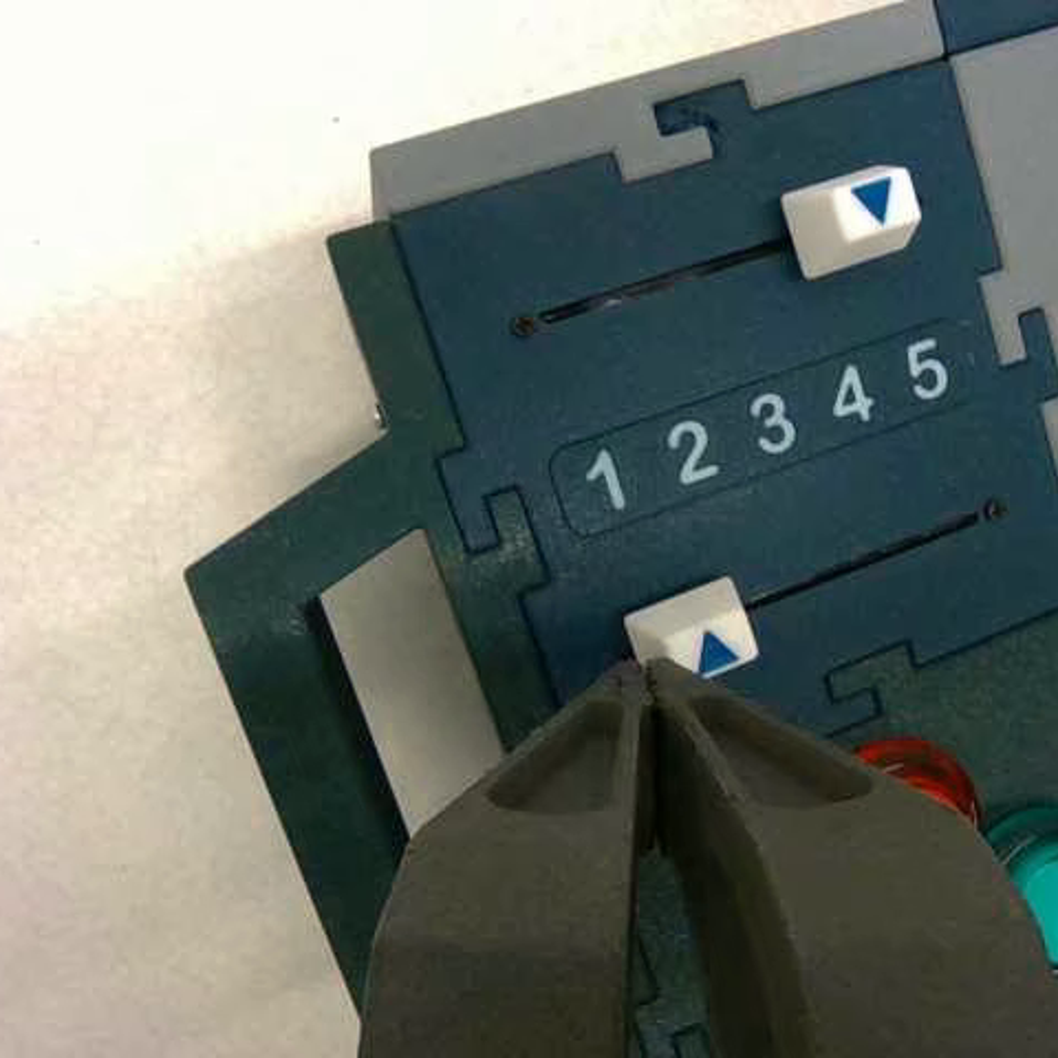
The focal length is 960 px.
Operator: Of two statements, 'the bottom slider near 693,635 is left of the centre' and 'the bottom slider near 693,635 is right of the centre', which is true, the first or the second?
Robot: The second
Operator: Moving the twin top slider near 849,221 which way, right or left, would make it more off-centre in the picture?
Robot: Right
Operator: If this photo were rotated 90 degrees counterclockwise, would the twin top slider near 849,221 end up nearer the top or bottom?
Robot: Top
